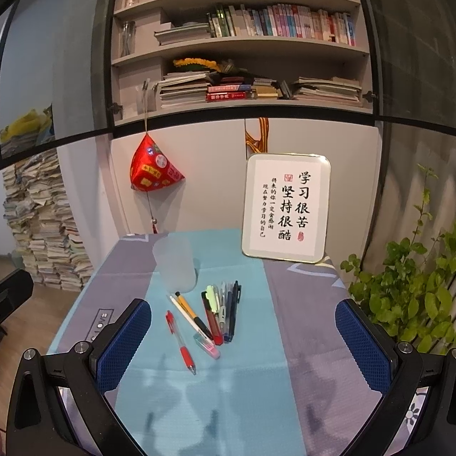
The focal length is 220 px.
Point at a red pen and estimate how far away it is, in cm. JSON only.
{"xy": [188, 361], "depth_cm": 28.0}
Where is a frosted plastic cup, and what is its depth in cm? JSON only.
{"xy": [183, 270], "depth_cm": 39.9}
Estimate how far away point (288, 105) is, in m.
0.662
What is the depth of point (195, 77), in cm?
63.3
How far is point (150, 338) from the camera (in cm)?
31.9
